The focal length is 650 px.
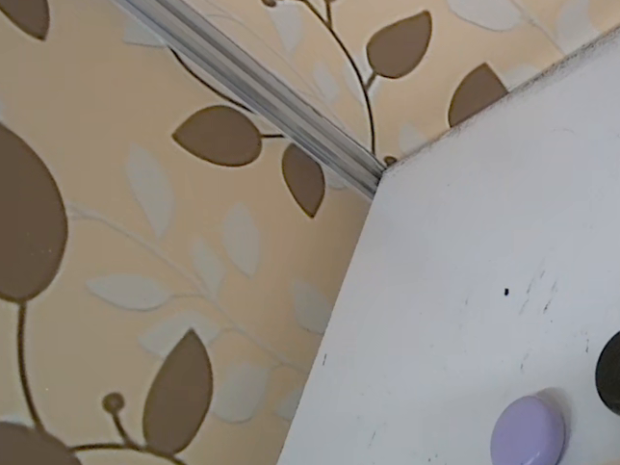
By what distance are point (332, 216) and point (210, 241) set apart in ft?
0.521

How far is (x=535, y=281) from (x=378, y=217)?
32.2cm

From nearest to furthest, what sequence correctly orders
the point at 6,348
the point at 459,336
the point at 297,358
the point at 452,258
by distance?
1. the point at 459,336
2. the point at 452,258
3. the point at 6,348
4. the point at 297,358

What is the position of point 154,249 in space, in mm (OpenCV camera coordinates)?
(-138, 16, 727)

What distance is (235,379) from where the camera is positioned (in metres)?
0.727

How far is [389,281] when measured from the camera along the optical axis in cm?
64.9

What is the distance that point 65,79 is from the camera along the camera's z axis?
738mm

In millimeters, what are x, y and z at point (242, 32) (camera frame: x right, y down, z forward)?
(-64, -210, 795)

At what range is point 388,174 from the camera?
80.1 cm

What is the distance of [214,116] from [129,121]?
0.091m

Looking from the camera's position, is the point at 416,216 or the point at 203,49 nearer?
the point at 416,216

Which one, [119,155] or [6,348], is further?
[119,155]

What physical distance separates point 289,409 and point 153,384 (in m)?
0.138

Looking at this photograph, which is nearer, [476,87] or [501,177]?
[501,177]

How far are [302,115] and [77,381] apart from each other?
0.360 m

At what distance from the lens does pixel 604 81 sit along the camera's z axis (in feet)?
1.672

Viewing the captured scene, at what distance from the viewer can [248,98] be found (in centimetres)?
82.8

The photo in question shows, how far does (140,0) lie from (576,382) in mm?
611

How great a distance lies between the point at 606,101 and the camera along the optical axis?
49.6cm

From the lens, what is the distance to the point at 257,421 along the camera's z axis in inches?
28.55

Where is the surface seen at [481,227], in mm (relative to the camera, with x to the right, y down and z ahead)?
(150, -4, 557)

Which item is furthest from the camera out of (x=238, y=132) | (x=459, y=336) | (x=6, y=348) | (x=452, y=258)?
(x=238, y=132)

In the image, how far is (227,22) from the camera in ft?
2.592
